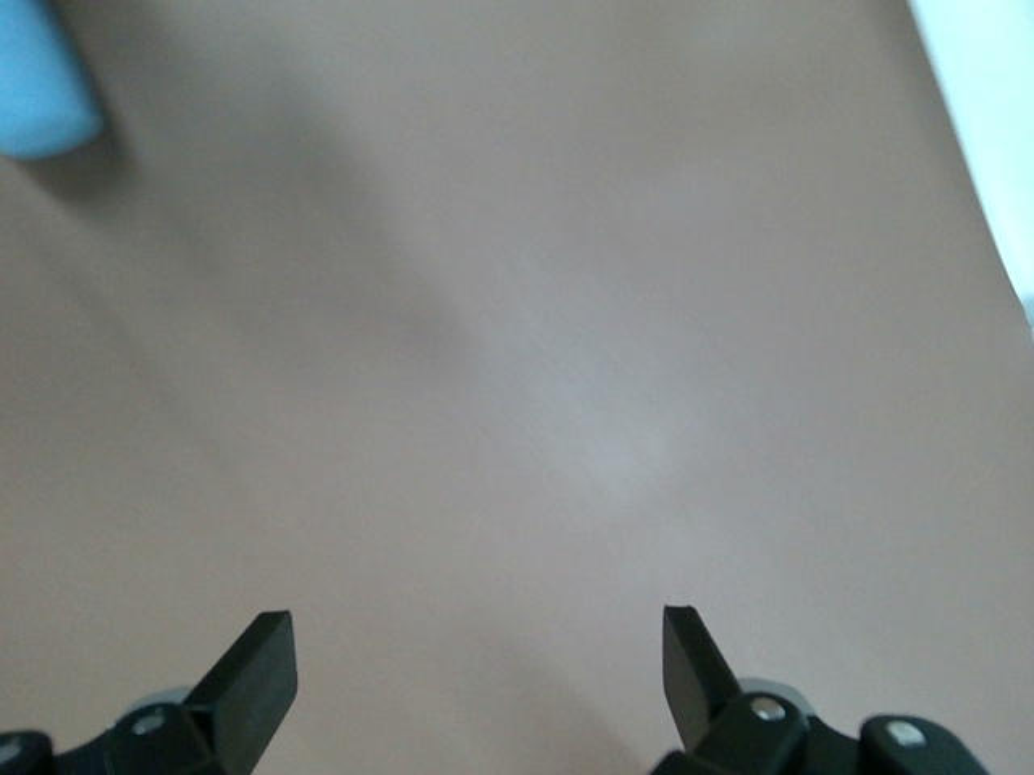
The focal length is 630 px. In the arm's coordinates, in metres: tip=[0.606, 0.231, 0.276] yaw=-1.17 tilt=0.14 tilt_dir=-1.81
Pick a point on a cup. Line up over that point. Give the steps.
Cup: at (42, 97)
Spot straight below the gripper: (457, 400)
Gap right in the image ~ -0.218 m
Gap up in the image ~ 0.182 m
Image right, in the arm's axes = (cos(yaw), sin(yaw)) = (cos(-1.17), sin(-1.17)) = (0.390, -0.921)
Image up, in the arm's axes = (-sin(yaw), cos(yaw)) = (0.921, 0.390)
Move = gap right * image right + gap up * image up = -0.218 * (0.390, -0.921) + 0.182 * (0.921, 0.390) = (0.083, 0.272) m
Target = tip + move = (0.606, 0.231) + (0.083, 0.272) = (0.689, 0.503) m
Distance to move = sqrt(0.083**2 + 0.272**2) = 0.284 m
Lined up already (within 0.02 m)? 0.284 >= 0.02, so no
